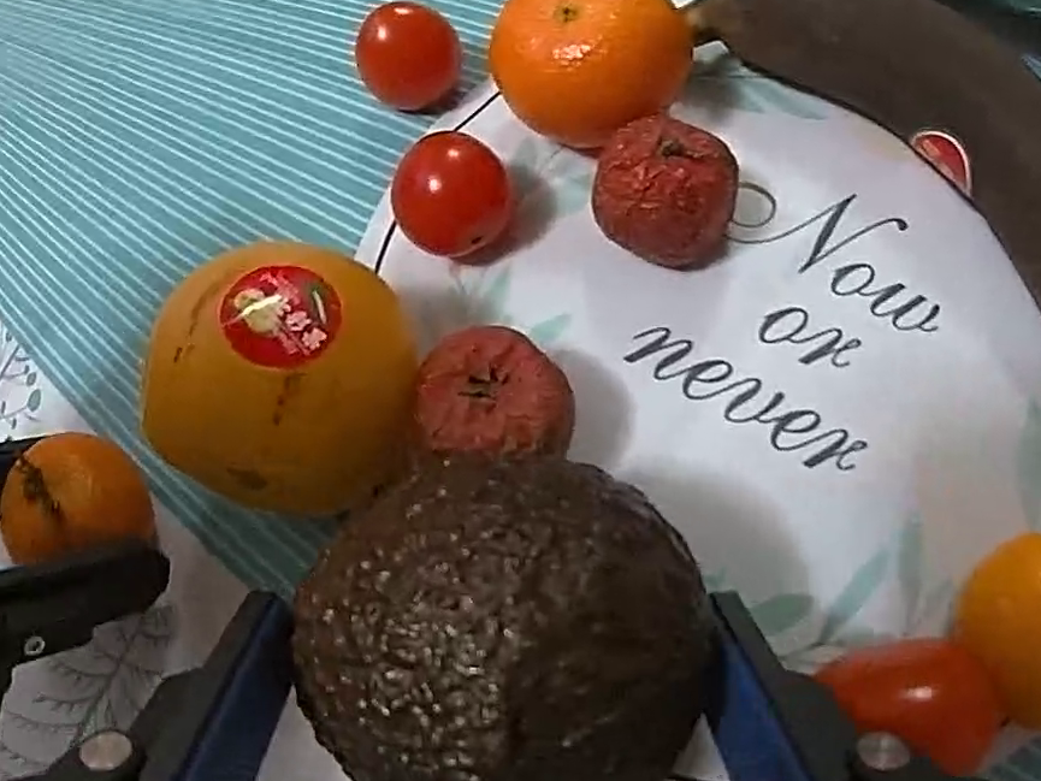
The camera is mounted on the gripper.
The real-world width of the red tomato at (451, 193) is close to 2.6cm.
